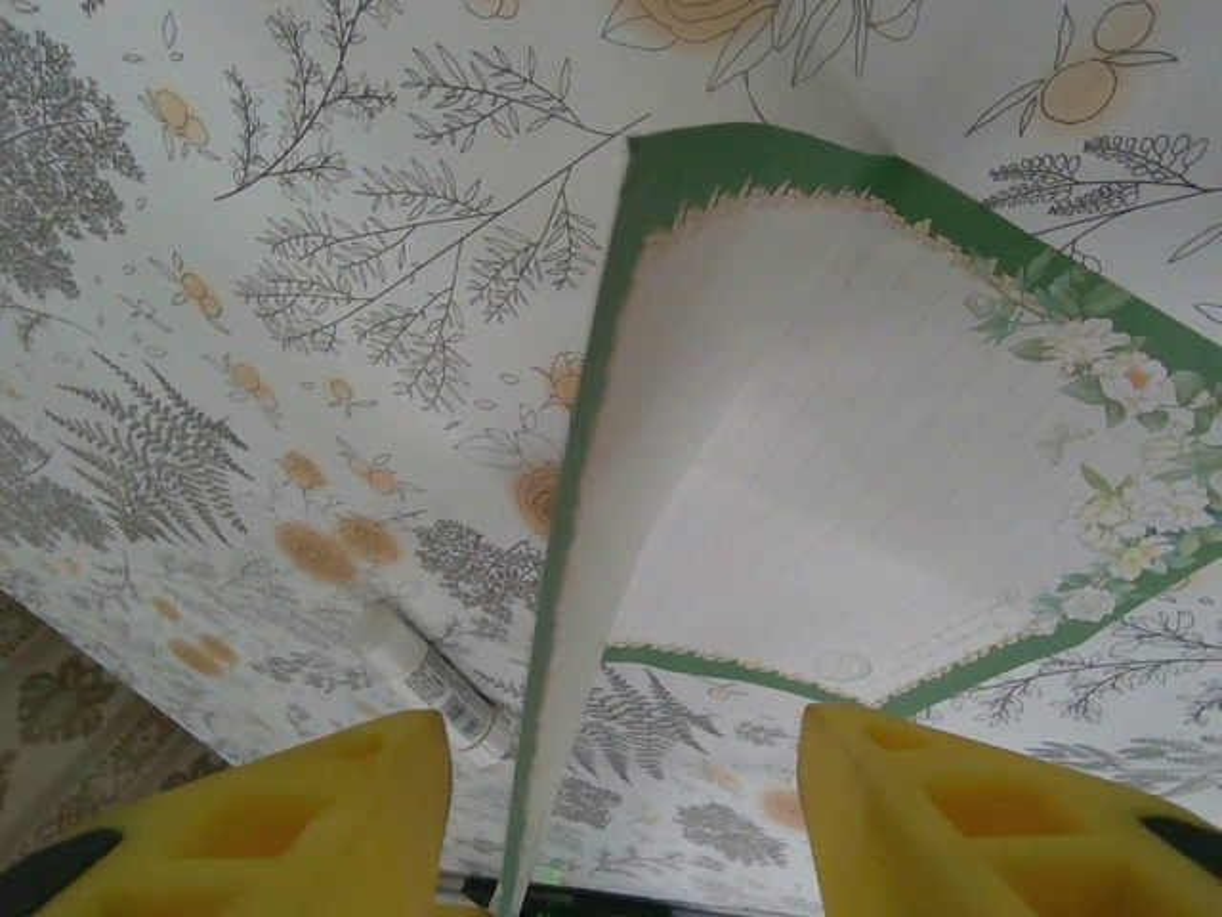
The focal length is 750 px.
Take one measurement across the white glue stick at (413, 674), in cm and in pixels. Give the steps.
Real span: about 9.9 cm
Endpoints: (357, 618), (499, 760)
Span in the image = sqrt((499 - 357)^2 + (760 - 618)^2) = 201 px
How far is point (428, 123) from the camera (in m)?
0.18
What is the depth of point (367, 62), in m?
0.18
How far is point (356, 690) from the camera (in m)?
0.42
